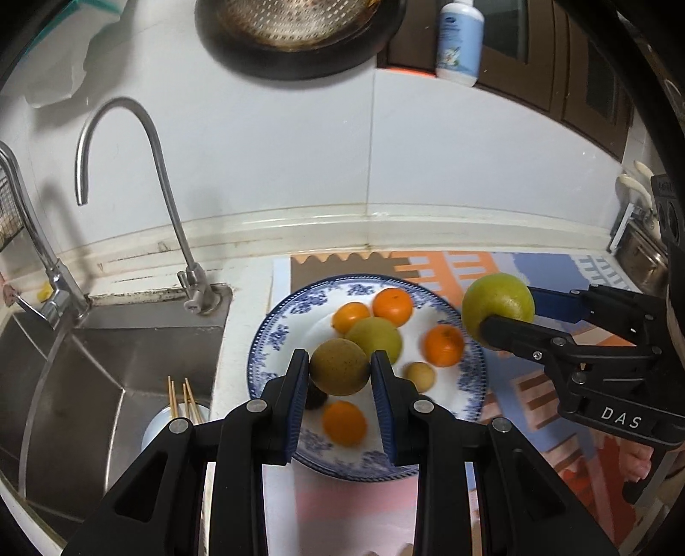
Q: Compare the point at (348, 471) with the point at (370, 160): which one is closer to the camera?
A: Pretty sure it's the point at (348, 471).
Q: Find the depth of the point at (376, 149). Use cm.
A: 28.9 centimetres.
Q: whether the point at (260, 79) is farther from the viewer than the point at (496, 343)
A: yes
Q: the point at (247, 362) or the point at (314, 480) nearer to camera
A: The point at (314, 480), it seems.
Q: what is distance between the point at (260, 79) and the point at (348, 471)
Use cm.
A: It comes to 37.6 centimetres.
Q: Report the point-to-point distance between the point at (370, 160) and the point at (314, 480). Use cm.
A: About 33.9 centimetres apart.
